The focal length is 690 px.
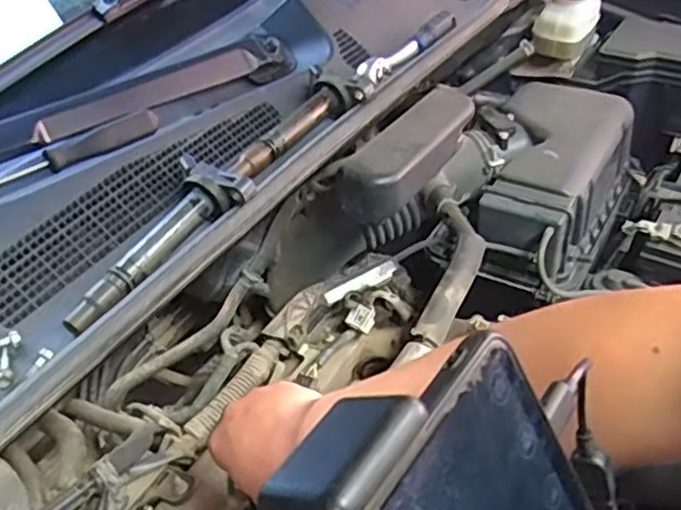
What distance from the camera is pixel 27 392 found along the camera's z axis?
15.90 inches

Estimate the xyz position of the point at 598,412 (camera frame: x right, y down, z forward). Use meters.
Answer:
(0.125, 0.076, 0.333)

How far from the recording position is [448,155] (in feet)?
2.735

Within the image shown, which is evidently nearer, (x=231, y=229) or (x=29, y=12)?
(x=231, y=229)

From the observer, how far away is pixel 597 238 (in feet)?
3.046

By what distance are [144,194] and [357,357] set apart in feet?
1.006

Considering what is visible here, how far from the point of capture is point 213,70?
672mm

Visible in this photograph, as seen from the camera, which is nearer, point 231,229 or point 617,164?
point 231,229

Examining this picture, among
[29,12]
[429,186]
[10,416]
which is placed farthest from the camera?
[29,12]

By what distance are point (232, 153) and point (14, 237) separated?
19.7 cm

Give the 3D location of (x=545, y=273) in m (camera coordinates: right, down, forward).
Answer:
(0.236, 0.022, 0.791)

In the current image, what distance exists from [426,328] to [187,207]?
0.287 meters

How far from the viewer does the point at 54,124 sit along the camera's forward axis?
1.828 ft

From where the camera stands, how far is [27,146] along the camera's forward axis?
0.545 meters

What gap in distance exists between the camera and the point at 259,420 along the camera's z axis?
48.2 cm

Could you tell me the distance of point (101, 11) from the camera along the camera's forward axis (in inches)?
26.07

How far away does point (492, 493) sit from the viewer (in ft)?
0.531

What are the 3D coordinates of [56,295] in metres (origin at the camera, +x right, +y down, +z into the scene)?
(-0.201, 0.029, 0.487)

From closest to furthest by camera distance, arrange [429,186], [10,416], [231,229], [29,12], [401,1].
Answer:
[10,416] < [231,229] < [429,186] < [401,1] < [29,12]

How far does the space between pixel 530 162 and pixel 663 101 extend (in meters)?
0.354

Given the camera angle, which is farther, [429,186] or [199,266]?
[429,186]

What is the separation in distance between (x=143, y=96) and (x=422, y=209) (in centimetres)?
37.8

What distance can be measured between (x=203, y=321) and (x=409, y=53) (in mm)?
528
